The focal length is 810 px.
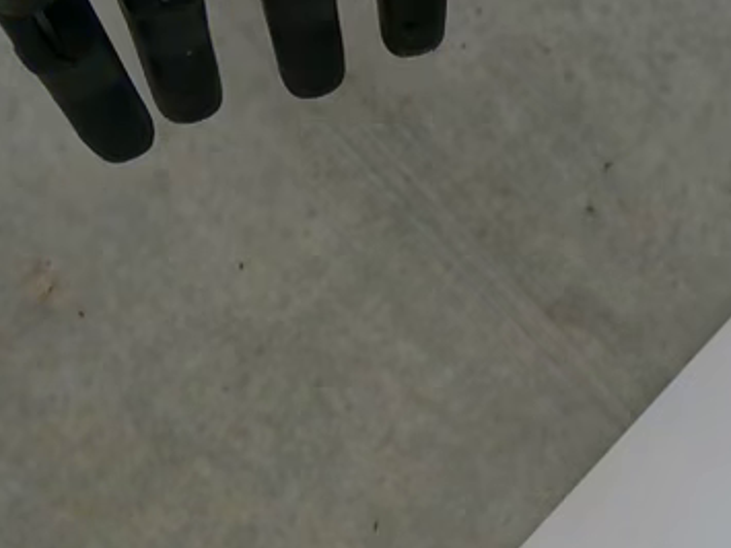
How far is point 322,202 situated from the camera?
2.110ft

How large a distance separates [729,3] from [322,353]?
45.8 centimetres

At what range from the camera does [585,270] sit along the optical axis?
66.2 cm

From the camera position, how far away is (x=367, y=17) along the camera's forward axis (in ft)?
2.15

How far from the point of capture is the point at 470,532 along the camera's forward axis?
2.083 ft

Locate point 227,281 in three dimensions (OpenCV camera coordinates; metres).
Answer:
(-0.104, 0.007, 0.631)

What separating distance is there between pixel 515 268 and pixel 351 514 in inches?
9.34

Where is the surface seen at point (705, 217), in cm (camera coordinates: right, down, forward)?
(29.0, -4.9, 67.7)

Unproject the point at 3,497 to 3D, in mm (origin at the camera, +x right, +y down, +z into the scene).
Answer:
(-266, 166, 603)

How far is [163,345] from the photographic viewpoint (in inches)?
24.52

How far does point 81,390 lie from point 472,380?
299 millimetres

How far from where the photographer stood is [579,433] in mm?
650

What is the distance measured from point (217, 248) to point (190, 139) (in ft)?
0.28

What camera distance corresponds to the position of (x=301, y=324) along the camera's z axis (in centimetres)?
63.4

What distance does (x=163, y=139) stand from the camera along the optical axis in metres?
0.63

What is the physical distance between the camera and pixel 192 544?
613 millimetres

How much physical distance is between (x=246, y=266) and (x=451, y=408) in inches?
7.72

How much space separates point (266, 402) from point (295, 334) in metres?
0.06
